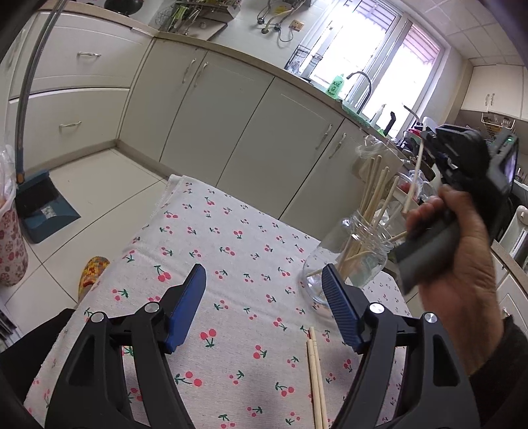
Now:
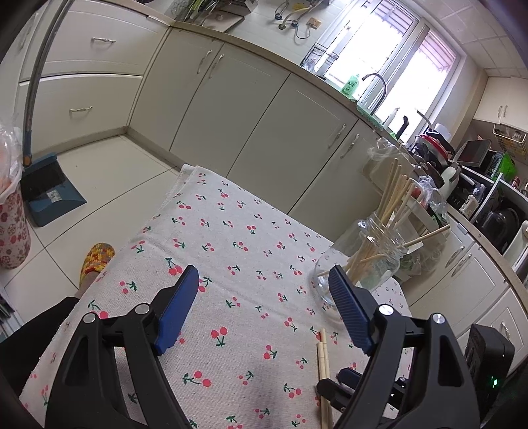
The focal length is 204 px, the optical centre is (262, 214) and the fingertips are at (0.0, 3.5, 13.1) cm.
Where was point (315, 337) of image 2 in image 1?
[306, 335]
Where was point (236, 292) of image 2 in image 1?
[224, 296]
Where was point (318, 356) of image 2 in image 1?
[308, 354]
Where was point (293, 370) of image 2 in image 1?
[284, 368]
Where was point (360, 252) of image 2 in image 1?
[347, 250]
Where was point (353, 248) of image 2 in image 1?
[340, 246]
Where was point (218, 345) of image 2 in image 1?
[208, 346]
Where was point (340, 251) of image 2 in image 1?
[329, 250]
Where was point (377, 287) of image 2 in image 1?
[369, 283]
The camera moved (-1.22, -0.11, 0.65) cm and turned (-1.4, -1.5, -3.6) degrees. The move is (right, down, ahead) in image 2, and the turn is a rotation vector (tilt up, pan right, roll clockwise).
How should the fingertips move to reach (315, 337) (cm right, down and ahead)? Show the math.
In image 1: (306, 335)
Lens distortion: too large to triangulate
Estimated depth: about 18.2 cm
Right of the camera: about 5.6 cm
Down from the camera: about 12.9 cm
Offset = (right, down, depth) - fingertips = (5.6, 12.9, 18.2) - (0.0, 3.5, 13.1) = (5.6, 9.4, 5.1) cm
Between the fingers? no
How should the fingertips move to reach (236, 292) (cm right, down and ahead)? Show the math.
In image 1: (224, 296)
Lens distortion: too large to triangulate
Estimated depth: about 17.7 cm
Right of the camera: about -2.4 cm
Down from the camera: about 7.2 cm
Offset = (right, down, depth) - fingertips = (-2.4, 7.2, 17.7) - (0.0, 3.5, 13.1) = (-2.4, 3.7, 4.6) cm
Between the fingers? no
